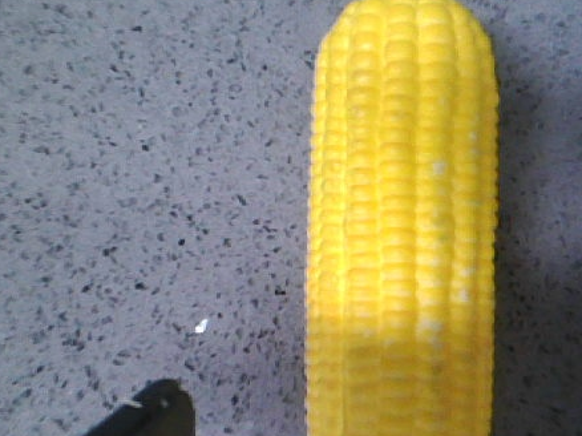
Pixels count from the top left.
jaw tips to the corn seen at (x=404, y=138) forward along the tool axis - 5.4 cm
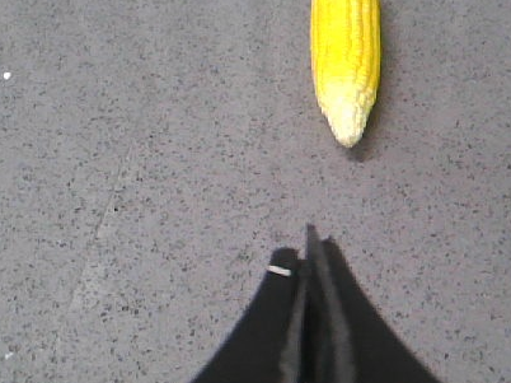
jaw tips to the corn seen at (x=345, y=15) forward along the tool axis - 32.0 cm
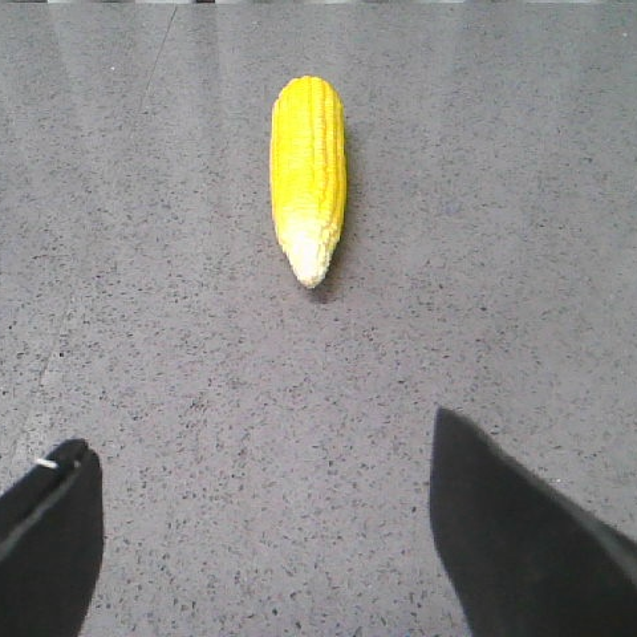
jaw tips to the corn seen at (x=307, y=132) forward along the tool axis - 32.5 cm
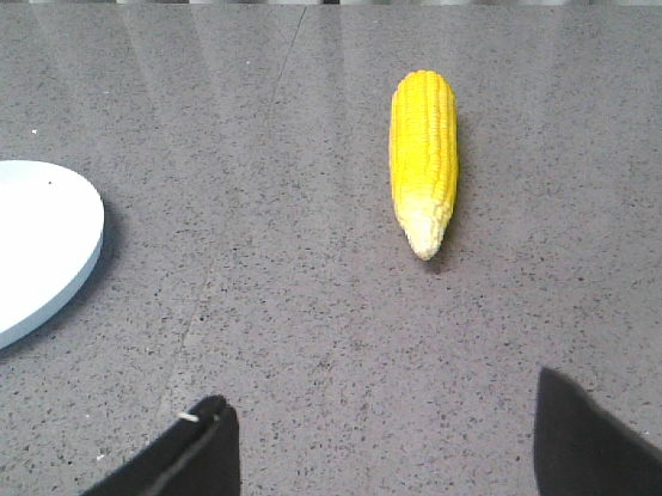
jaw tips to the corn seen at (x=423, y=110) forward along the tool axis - 33.7 cm
